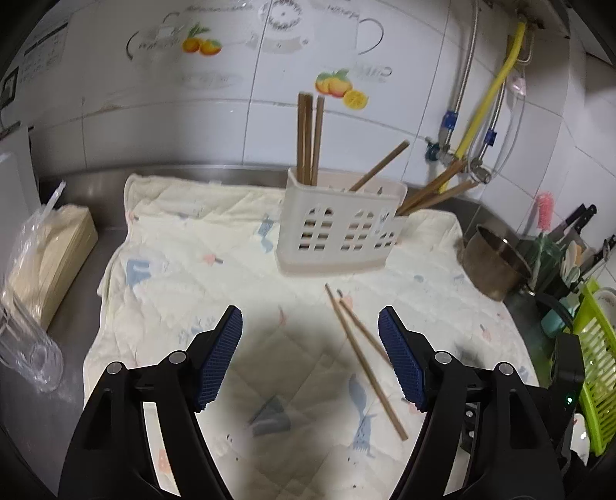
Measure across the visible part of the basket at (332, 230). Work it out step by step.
Physical size ≈ 15.3 cm
Opposite edges: (336, 272), (349, 173)
Apparent size = √((349 − 336)² + (272 − 173)²) = 100 px
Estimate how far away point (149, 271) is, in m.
0.280
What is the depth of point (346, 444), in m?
0.172
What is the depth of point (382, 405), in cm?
21.0
